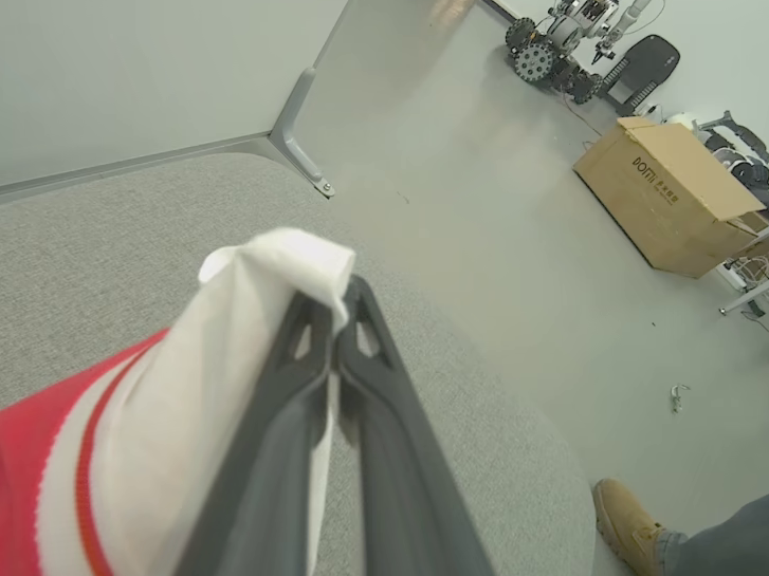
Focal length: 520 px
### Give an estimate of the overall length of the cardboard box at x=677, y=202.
2 ft

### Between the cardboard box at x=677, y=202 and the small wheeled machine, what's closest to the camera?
the cardboard box

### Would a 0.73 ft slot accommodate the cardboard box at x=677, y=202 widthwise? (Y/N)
N

